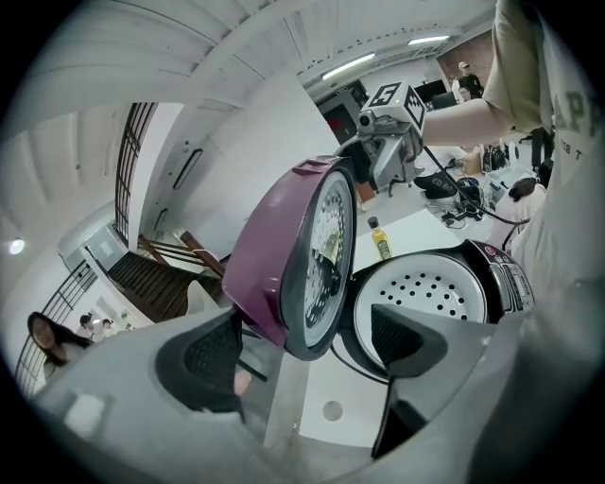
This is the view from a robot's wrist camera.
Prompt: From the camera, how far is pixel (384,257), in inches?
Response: 19.3 inches

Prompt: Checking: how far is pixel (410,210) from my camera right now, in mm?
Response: 1677 millimeters

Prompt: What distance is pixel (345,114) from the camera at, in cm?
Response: 452.4 centimeters

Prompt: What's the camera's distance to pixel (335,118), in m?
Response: 4.683 meters

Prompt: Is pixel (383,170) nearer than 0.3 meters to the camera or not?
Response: yep

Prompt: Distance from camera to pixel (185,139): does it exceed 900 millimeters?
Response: yep

